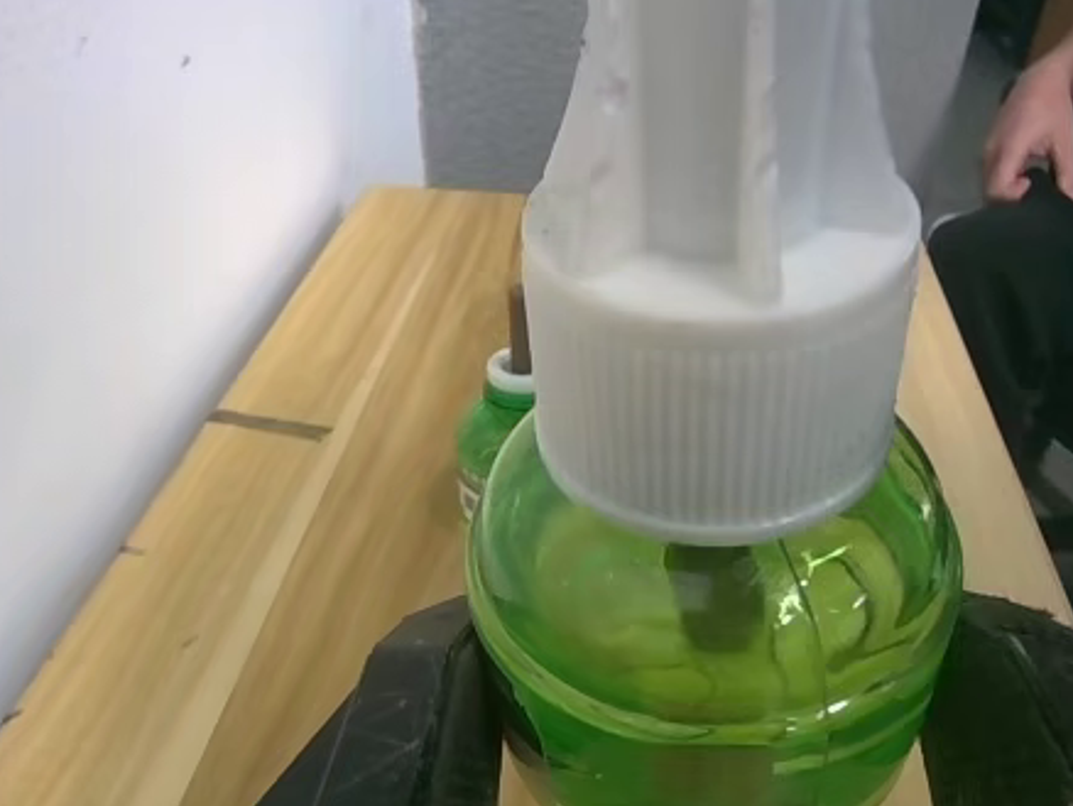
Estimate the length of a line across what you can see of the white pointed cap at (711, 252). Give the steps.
Real size ~ 2.4 cm
Edges: (525, 252), (914, 252)
Size in the image = 914 - 525 = 389 px
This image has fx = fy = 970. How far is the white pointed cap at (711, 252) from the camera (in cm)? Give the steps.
Depth = focal length * real size / size in the image = 970 * 2.4 / 389 = 6.0 cm
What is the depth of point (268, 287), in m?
0.406
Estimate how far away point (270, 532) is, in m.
0.297
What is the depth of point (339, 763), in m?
0.067
